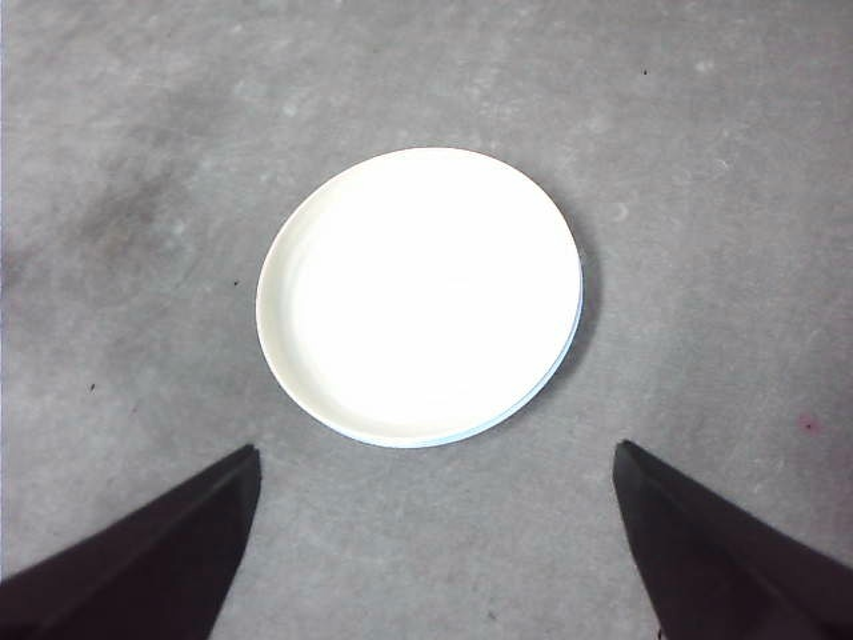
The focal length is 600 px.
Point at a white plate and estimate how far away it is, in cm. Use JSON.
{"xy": [419, 307], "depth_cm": 39.9}
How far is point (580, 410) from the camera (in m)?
0.349
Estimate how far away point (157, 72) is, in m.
0.580
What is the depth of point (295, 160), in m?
0.487
